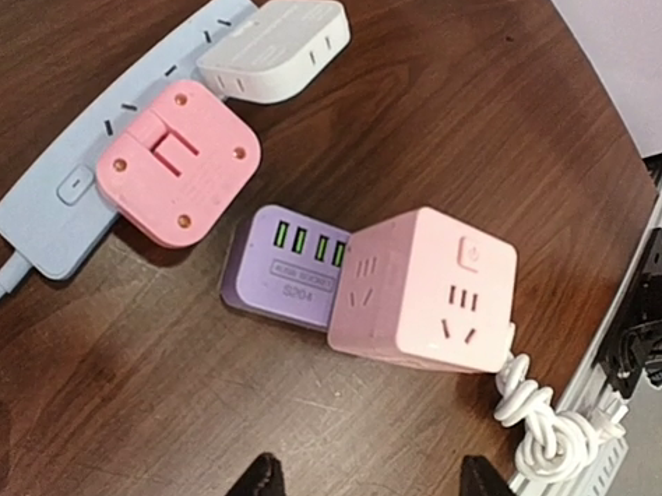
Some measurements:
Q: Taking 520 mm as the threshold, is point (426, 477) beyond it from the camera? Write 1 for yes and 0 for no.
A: 0
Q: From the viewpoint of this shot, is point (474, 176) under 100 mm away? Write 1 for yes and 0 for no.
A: 0
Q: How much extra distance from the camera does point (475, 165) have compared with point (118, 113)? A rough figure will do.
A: 130 mm
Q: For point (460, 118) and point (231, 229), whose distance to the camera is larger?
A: point (460, 118)
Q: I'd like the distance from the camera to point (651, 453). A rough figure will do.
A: 392 mm
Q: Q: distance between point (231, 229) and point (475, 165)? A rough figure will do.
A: 184 mm
